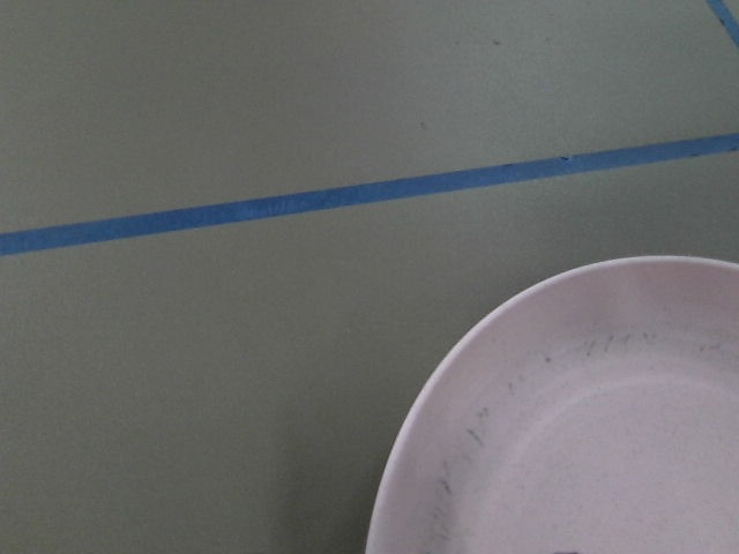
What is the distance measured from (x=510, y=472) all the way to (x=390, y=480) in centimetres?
4.6

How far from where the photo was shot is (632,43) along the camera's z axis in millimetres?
287

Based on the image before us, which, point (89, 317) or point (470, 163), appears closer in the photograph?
point (89, 317)

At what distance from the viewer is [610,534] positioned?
6.85 inches

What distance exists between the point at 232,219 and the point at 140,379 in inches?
2.82

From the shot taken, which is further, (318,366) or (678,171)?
(678,171)

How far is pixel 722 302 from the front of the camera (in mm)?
194

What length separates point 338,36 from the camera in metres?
0.270

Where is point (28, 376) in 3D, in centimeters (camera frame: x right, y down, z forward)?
(-11.9, 3.4, 18.7)

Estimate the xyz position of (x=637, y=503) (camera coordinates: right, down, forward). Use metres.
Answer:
(0.090, 0.075, 0.179)

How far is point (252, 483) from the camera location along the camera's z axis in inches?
7.02

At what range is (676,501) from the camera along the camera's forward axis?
0.591ft

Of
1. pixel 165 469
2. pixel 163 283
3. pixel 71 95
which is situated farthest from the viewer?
pixel 71 95

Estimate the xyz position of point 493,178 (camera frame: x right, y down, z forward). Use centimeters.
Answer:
(5.5, -4.6, 24.1)

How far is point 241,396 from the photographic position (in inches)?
7.50

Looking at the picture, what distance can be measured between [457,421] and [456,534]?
0.112ft

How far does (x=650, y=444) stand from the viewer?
0.617ft

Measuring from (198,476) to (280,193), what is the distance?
0.377ft

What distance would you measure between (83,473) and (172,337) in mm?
52

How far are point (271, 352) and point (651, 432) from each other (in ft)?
0.455

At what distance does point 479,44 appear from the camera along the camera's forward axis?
10.89 inches

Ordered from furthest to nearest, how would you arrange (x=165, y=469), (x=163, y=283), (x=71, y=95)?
1. (x=71, y=95)
2. (x=163, y=283)
3. (x=165, y=469)

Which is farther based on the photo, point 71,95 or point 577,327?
point 71,95
